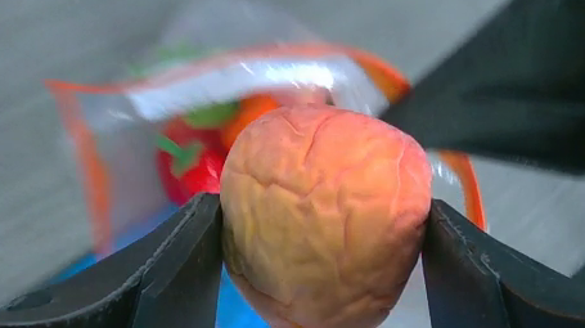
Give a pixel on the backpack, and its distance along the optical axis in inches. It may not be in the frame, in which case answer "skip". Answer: skip
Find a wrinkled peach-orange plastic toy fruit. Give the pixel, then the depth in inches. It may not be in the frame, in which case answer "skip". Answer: column 322, row 256, 5 inches
